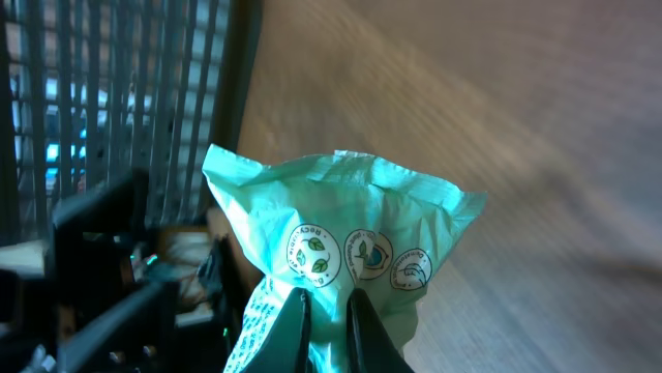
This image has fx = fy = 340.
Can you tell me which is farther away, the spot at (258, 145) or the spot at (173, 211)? the spot at (173, 211)
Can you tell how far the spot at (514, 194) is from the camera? roughly 16.7 centimeters
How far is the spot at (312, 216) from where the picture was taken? roughly 8.7 centimeters
